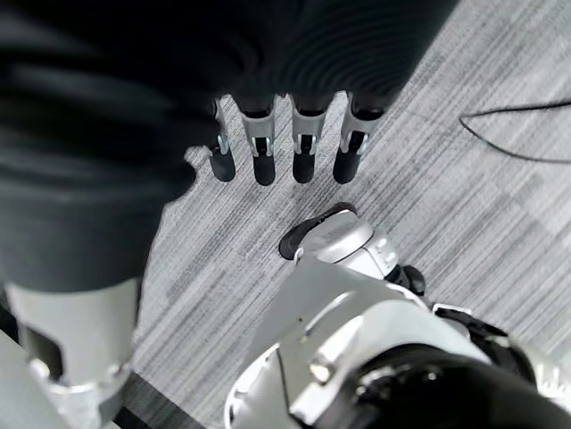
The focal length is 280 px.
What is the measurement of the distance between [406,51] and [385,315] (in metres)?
0.09

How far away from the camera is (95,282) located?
60 millimetres

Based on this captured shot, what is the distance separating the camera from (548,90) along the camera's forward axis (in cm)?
50.3

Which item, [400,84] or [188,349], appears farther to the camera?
[188,349]

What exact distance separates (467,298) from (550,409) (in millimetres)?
574

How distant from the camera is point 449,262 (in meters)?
0.54

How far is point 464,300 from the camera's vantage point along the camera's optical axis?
549 millimetres

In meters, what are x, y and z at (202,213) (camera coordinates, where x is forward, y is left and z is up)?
(0.557, 0.137, 0.030)

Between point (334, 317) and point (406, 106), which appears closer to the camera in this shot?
point (334, 317)

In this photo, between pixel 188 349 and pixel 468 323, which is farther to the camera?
pixel 188 349

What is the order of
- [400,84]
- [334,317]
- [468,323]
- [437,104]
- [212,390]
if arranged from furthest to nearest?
[212,390] > [437,104] > [468,323] > [334,317] > [400,84]

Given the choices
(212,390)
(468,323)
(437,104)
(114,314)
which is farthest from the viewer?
(212,390)

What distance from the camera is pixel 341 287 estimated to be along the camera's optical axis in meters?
0.16

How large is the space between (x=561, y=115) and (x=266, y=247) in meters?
0.60

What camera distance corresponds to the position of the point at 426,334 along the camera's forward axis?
10.8 cm

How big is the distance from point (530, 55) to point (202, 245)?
2.286 ft

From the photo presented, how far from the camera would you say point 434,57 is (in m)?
0.50

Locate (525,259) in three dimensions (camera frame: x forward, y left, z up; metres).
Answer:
(0.534, -0.481, -0.059)

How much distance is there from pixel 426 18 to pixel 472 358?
94 mm

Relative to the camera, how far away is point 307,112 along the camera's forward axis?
0.459ft

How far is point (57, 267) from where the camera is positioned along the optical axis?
55 mm

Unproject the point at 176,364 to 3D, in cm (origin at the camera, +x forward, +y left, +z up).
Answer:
(59.1, 20.0, -28.4)

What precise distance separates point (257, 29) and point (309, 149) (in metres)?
0.13
